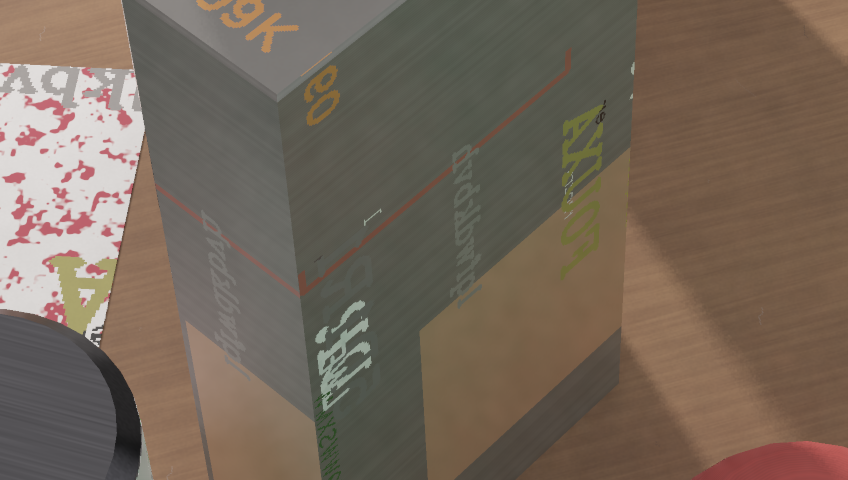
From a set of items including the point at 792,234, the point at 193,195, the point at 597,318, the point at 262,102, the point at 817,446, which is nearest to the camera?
the point at 262,102

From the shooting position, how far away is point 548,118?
50.9 centimetres

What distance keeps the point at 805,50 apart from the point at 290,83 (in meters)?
0.281

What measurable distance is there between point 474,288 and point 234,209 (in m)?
0.075

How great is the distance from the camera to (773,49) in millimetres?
682

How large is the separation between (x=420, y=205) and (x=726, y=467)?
9.6 centimetres

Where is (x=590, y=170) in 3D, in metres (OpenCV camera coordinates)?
(0.035, -0.015, 0.537)

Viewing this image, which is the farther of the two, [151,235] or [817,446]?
[151,235]

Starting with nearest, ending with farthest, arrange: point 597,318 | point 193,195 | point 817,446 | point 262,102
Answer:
point 262,102, point 193,195, point 817,446, point 597,318

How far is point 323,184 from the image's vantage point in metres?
0.456

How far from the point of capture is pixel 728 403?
0.612 meters

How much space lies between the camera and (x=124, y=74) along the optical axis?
683 millimetres

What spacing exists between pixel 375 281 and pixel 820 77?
0.223 metres

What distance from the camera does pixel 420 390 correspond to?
0.533m

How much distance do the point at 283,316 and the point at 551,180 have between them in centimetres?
7.3

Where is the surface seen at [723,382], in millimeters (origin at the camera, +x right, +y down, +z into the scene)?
(72, 34, 616)

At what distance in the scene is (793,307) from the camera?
2.064 feet

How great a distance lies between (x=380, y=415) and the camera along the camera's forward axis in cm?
52.5

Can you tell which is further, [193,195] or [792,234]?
[792,234]

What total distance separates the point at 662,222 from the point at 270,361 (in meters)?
0.174

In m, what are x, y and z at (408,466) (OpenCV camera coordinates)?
(-0.003, 0.049, 0.550)

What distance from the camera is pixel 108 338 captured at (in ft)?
2.067
